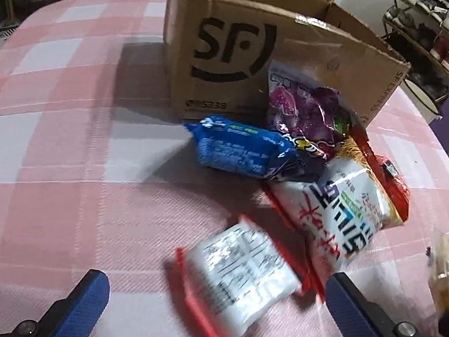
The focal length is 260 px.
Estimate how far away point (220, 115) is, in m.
0.238
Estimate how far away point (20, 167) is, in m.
0.183
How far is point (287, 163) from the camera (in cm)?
17.0
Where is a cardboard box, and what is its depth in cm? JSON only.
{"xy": [227, 20], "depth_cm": 15.6}
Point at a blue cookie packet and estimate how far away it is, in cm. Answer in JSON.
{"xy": [232, 146], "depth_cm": 16.8}
